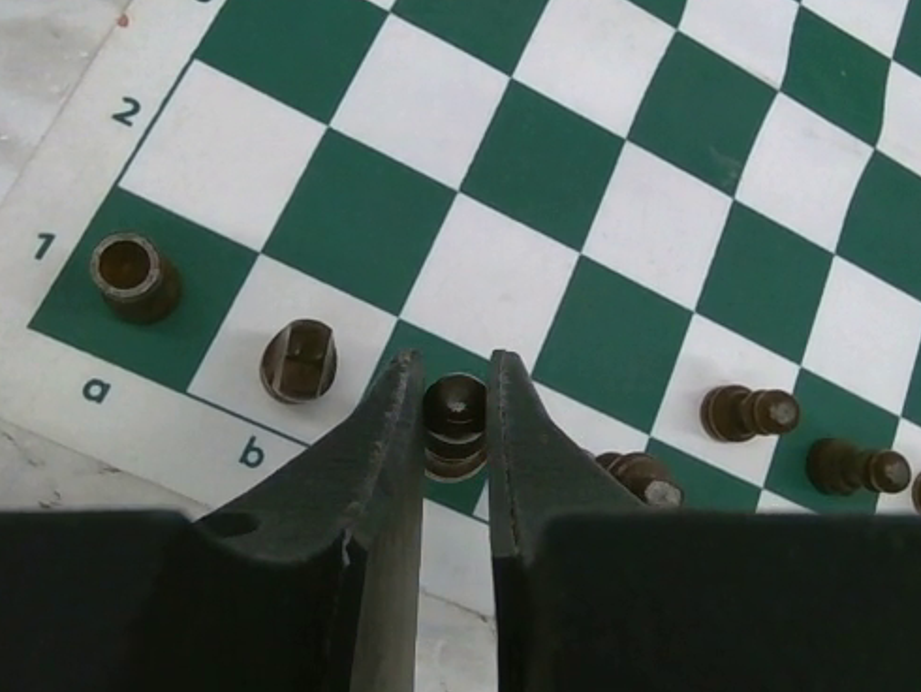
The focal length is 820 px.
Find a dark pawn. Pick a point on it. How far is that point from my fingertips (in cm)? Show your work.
Where the fingertips would meet: at (459, 370), depth ≈ 14.9 cm
Dark pawn: at (846, 469), depth ≈ 21.9 cm
Ahead = object depth - fingertip depth = 21.9 - 14.9 = 7.0 cm
Right of the fingertips ≈ 10.1 cm
Down from the fingertips ≈ 3.6 cm
Total distance = sqrt(ahead^2 + right^2 + down^2) = sqrt(7.0^2 + 10.1^2 + 3.6^2) = 12.8 cm
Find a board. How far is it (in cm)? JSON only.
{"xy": [542, 93], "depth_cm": 22.6}
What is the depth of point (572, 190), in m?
0.224
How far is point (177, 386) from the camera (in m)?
0.186
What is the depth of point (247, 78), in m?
0.204
